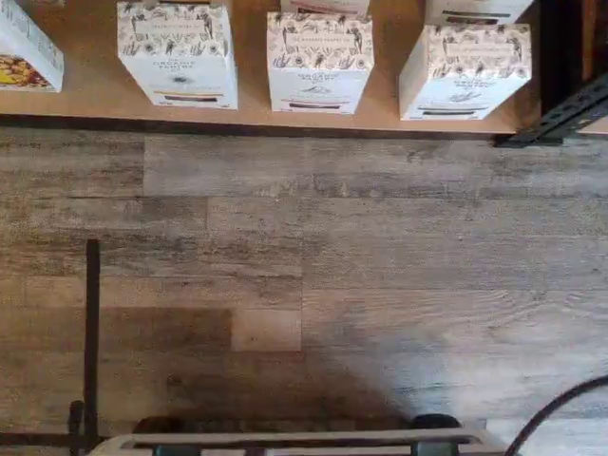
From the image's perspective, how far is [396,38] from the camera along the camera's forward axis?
2.782 ft

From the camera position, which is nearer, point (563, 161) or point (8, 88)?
point (8, 88)

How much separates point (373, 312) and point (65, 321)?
466mm

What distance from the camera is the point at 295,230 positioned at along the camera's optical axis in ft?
2.917

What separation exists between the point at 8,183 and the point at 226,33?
452 mm

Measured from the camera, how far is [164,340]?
867 millimetres

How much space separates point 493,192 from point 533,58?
20.5 cm

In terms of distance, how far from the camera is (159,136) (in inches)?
35.12

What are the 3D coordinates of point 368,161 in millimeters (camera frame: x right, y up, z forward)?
(88, 123, 905)

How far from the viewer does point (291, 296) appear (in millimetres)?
880

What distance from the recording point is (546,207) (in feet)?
3.000

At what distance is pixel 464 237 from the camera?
902 millimetres

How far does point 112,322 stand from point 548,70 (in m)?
0.738

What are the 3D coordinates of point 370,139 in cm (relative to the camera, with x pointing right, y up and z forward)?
(9.3, 15.7, 90.8)

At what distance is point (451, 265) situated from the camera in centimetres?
89.7

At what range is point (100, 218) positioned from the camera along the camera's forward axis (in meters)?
0.879

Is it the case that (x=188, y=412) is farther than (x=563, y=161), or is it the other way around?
(x=563, y=161)

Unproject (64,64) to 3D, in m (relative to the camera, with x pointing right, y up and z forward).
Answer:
(-0.361, 0.254, 0.840)

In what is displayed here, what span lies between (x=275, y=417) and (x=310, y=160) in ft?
1.304

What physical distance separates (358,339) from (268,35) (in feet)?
1.517

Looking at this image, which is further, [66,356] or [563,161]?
[563,161]
